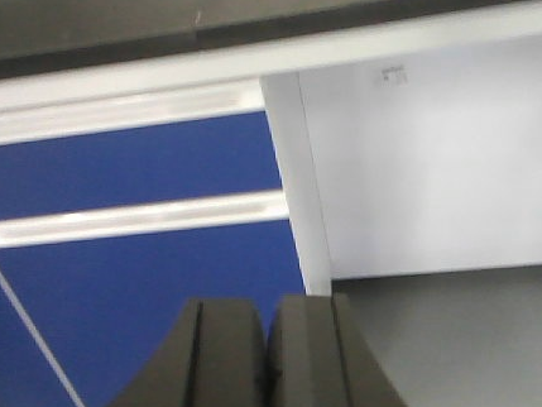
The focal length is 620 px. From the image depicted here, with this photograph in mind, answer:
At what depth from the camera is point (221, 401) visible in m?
0.091

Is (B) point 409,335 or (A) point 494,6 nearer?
(A) point 494,6

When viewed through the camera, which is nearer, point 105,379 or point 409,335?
point 105,379

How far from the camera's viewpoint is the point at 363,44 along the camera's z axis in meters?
0.565

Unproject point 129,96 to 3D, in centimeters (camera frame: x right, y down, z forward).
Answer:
(-14.4, -10.9, 62.9)

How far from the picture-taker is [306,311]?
111 mm

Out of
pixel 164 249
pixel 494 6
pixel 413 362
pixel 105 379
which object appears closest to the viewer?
pixel 494 6

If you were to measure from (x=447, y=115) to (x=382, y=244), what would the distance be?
12.15 inches

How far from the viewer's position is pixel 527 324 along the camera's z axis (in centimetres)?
116.0

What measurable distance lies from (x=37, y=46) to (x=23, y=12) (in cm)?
11.0

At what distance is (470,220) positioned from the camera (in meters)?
1.165

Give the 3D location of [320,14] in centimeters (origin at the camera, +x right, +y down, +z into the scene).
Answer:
(4.4, -16.7, 54.3)

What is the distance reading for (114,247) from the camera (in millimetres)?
771

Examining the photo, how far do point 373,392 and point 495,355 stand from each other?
1.129m

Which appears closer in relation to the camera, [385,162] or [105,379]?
[105,379]

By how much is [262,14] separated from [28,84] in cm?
24.4

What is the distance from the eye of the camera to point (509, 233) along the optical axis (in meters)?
1.182

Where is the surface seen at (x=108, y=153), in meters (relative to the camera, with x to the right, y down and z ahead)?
(-0.178, -0.055, 0.678)

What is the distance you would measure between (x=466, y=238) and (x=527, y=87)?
0.329 m

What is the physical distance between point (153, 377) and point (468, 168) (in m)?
1.062

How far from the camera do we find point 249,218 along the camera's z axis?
2.389 feet

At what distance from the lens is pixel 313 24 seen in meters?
0.549

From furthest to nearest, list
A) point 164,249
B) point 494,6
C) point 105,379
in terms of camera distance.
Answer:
1. point 105,379
2. point 164,249
3. point 494,6
